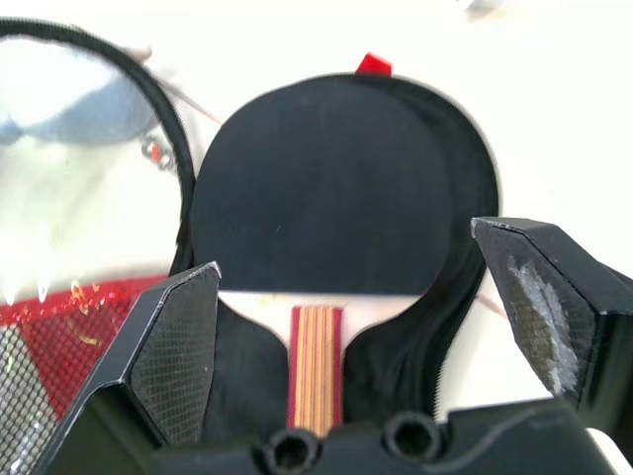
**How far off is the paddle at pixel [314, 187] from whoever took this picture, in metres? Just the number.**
0.240

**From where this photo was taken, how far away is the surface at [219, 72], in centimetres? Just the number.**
28.6

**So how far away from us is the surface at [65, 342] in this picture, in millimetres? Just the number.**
207

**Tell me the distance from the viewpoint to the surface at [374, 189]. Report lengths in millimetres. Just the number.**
238

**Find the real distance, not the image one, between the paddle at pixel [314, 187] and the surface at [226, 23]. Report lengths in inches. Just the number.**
6.7

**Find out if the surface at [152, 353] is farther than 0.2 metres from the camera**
No.

